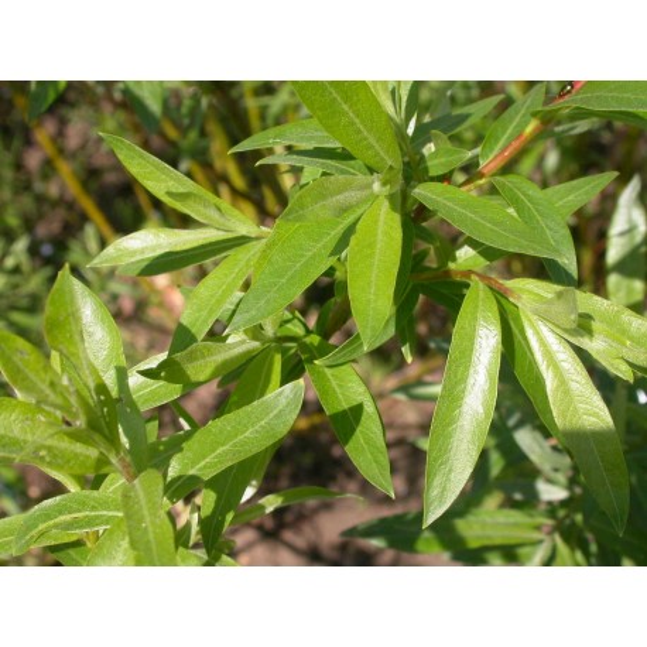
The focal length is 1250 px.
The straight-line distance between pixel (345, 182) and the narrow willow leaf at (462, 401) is 7.1 cm.
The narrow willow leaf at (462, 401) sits 35.6 cm from the camera.
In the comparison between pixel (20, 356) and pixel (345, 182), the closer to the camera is pixel (20, 356).
